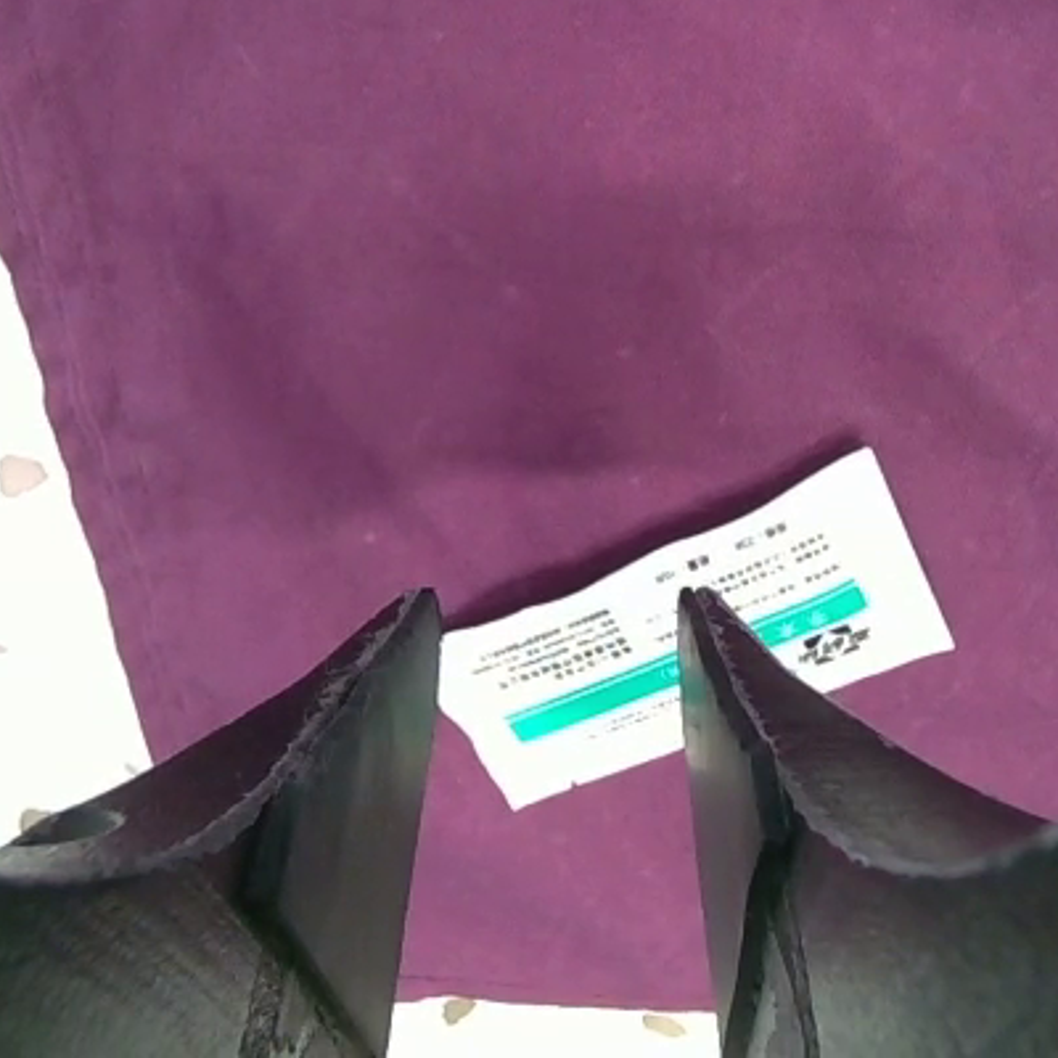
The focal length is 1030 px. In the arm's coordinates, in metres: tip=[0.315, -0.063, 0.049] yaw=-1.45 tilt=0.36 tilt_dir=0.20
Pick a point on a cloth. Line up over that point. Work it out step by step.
Cloth: pixel (498, 173)
Going straight down, the gripper lands at: (573, 483)
Gap right in the picture ≈ -0.011 m
Gap up in the picture ≈ 0.053 m
Picture right, in the arm's axes = (cos(yaw), sin(yaw)) = (cos(-1.45), sin(-1.45)) = (0.121, -0.993)
Picture up, in the arm's axes = (-sin(yaw), cos(yaw)) = (0.993, 0.121)
Move = gap right × picture right + gap up × picture up = -0.011 × (0.121, -0.993) + 0.053 × (0.993, 0.121) = (0.051, 0.017) m
Target = tip + move = (0.315, -0.063) + (0.051, 0.017) = (0.366, -0.046) m
Length of the move = √(0.051² + 0.017²) = 0.054 m
Lined up already (within 0.02 m)? 0.054 ≥ 0.02, so no
